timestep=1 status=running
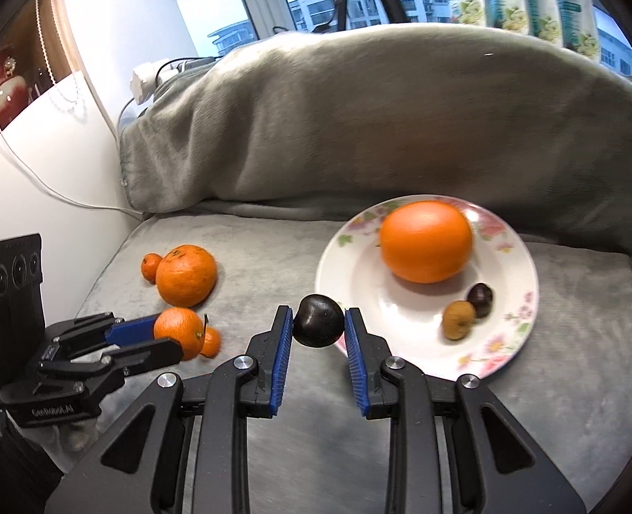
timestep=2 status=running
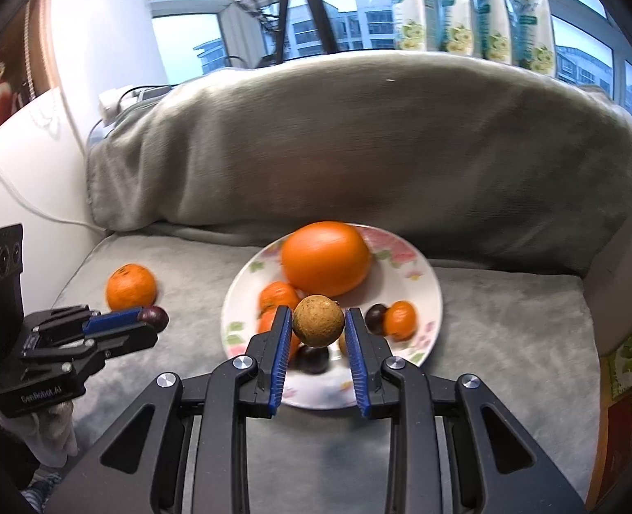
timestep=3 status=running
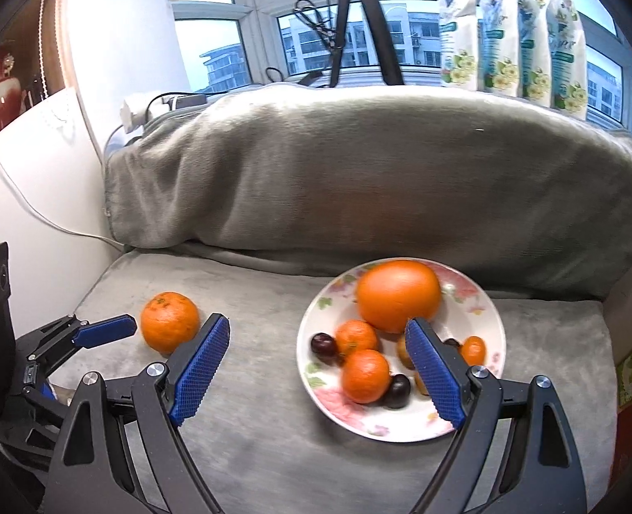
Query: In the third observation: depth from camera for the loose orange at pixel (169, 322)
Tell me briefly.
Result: About 8.9in from the camera.
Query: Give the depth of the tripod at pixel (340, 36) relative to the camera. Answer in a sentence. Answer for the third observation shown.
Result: The depth is 7.8in.
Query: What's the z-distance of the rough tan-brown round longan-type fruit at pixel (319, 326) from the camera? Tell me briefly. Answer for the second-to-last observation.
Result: 4.6in or so.
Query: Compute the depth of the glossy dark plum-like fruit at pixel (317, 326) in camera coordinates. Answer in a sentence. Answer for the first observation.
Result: It's 4.6in away.
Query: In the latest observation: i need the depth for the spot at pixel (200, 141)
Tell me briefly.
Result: About 9.2in.
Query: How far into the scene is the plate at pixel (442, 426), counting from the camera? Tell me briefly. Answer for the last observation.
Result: Approximately 5.2in.
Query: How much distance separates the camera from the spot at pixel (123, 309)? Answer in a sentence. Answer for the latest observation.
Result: That's 12.2in.
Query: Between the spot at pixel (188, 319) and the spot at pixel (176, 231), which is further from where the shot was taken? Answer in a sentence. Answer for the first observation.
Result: I'd go with the spot at pixel (176, 231).
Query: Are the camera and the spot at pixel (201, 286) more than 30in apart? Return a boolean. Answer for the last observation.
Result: false
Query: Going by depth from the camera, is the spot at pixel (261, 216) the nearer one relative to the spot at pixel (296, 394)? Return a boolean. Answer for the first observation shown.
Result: false
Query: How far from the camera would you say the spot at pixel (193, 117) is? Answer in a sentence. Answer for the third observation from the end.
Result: The depth is 9.5in.
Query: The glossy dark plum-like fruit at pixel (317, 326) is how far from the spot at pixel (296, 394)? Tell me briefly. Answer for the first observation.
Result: Around 3.6in, point to point.
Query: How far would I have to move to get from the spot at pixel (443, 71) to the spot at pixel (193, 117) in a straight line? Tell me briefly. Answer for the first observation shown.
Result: Looks like 10.4in.
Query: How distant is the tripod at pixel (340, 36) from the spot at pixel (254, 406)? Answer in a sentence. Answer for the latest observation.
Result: The distance is about 15.2in.
